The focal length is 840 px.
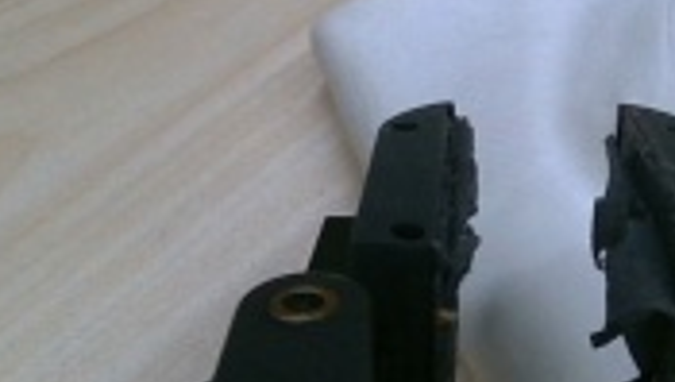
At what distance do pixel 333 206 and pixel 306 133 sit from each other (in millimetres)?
17

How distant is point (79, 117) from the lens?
0.543ft

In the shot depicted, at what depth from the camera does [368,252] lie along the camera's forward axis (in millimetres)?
74

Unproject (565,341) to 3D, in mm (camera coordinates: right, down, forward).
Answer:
(35, 23, 128)

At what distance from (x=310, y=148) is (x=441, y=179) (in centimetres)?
7.7

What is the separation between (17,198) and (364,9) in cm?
7.0

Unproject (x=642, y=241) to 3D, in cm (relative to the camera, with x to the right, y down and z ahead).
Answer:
(3.1, 0.5, 8.2)

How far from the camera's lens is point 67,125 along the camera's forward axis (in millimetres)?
165

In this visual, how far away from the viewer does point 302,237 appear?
0.491 ft

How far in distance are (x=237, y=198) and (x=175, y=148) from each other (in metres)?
0.02

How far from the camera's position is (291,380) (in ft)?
0.21

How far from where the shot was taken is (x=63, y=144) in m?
0.16

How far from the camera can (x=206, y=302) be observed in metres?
0.15

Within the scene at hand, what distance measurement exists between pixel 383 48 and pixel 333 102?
2.2cm

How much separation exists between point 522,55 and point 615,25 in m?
0.02

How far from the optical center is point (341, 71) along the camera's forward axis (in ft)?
0.49

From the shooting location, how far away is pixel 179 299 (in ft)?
0.48

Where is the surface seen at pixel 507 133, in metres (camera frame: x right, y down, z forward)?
(0.029, -0.010, 0.141)
